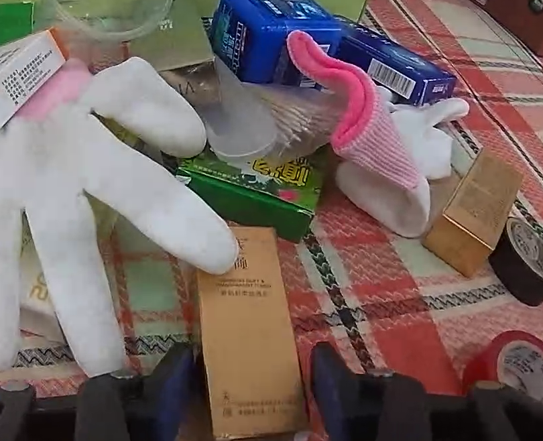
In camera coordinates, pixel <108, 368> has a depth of 141 mm.
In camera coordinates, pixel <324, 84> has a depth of 190 mm.
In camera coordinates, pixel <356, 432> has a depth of 97 mm.
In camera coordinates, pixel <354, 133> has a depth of 181 mm.
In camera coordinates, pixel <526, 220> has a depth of 276 mm.
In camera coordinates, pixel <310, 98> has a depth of 222 mm.
